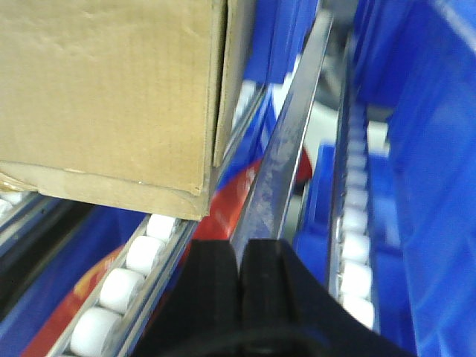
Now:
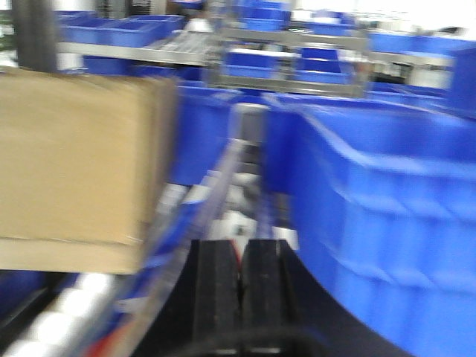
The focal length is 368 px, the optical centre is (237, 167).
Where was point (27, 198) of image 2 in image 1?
[73, 130]
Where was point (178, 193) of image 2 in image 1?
[252, 93]
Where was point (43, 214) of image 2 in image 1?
[95, 149]
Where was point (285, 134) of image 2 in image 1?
[403, 23]
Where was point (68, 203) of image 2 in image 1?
[123, 140]
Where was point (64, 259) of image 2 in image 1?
[124, 198]
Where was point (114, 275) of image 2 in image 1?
[178, 219]
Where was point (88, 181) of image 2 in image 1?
[146, 116]
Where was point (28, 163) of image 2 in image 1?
[69, 87]
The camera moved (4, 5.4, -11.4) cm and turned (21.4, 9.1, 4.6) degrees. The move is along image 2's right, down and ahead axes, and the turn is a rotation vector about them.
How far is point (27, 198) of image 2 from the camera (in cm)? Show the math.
Match in image 1: (73, 130)
Lens distortion: small
With the camera's turn undone = (73, 130) rotated by (-21.4, -9.1, -4.6) degrees = (-10, 292)
Disparity in y = 292 - 198 = 94 px
Pixels from centre = 292 - 167 = 125 px
Depth = (focal length × move down - pixels from centre × move ahead) / disparity = (368 × 5.4 - 125 × (-11.4)) / 94 = (1987.2 - (-1425)) / 94 = 3412.2 / 94 = 36.3 cm
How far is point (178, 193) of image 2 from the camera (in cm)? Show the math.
Match in image 1: (252, 93)
Lens distortion: small
With the camera's turn undone = (252, 93) rotated by (-21.4, -9.1, -4.6) degrees = (192, 234)
Disparity in y = 234 - 193 = 41 px
Pixels from centre = 234 - 167 = 67 px
Depth = (focal length × move down - pixels from centre × move ahead) / disparity = (368 × 5.4 - 67 × (-11.4)) / 41 = (1987.2 - (-763.8)) / 41 = 2751 / 41 = 67.1 cm
